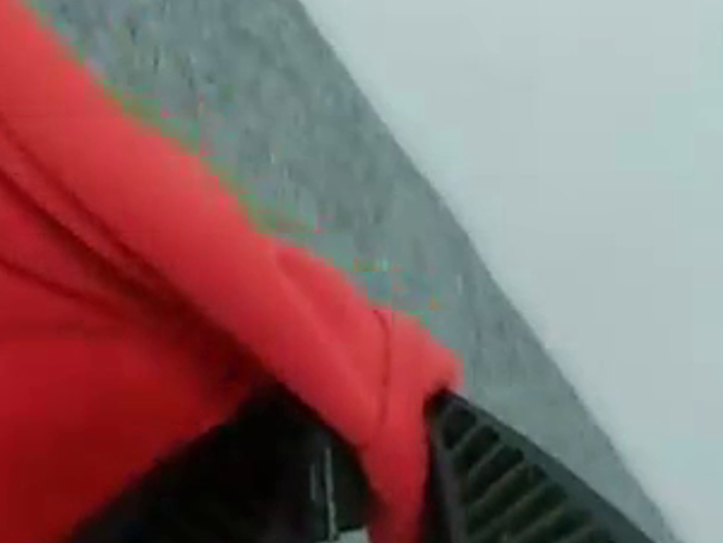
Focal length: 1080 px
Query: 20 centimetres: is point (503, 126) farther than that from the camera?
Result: Yes.
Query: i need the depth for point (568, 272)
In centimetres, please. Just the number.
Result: 44.4
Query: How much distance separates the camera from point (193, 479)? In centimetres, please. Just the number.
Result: 11.0
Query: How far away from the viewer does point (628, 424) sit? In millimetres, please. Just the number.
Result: 477
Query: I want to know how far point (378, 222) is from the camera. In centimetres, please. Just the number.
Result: 38.1
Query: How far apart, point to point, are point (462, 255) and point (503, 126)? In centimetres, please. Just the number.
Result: 5.3
